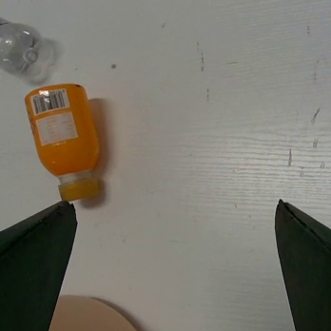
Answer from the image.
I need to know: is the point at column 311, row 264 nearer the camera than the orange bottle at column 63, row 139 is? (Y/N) Y
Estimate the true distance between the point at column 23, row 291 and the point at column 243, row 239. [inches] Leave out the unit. 9.9
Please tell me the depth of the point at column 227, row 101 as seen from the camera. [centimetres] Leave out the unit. 35.6
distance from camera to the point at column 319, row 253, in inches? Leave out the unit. 3.9
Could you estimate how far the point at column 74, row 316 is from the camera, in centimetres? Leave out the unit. 35.4
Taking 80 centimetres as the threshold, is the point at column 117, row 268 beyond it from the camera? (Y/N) N
